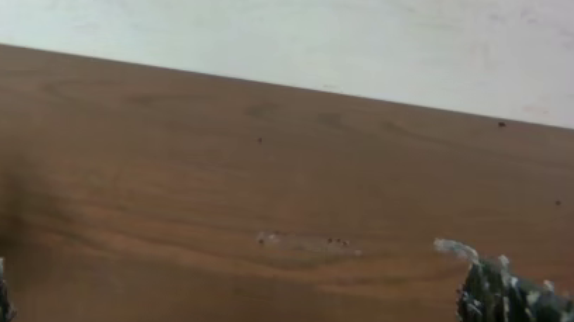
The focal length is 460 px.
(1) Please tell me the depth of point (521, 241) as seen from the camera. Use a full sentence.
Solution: The camera depth at point (521, 241) is 43.3 cm.
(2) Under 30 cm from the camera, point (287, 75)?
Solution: No.
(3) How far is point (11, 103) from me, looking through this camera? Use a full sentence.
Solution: Seen from the camera, point (11, 103) lies at a depth of 44.4 cm.
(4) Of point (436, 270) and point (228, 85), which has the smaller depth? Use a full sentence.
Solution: Of point (436, 270) and point (228, 85), the camera is closer to point (436, 270).
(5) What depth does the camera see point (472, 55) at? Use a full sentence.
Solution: The range from the camera to point (472, 55) is 62.4 cm.
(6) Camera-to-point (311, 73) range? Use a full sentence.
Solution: Measured from the camera, point (311, 73) is 61.6 cm away.
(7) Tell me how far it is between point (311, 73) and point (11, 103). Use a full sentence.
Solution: The distance of point (311, 73) from point (11, 103) is about 36.8 cm.
